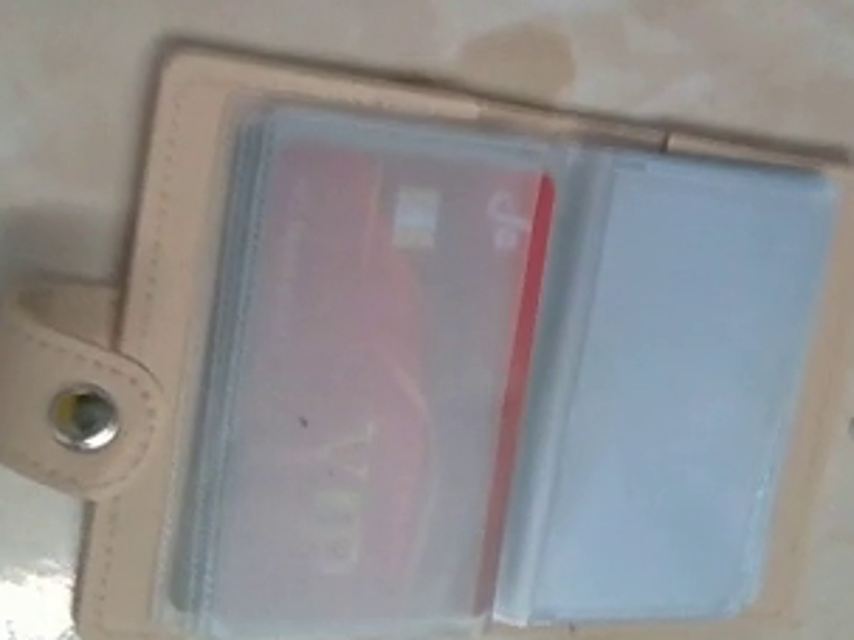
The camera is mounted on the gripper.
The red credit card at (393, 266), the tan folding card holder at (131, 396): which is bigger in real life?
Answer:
tan folding card holder
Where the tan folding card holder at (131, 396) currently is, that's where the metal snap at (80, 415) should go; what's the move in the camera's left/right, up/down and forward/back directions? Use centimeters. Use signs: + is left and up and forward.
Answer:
-0.7, 0.3, 0.1
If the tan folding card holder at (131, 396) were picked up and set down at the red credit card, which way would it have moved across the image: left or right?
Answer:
right
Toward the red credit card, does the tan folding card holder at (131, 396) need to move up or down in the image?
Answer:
up
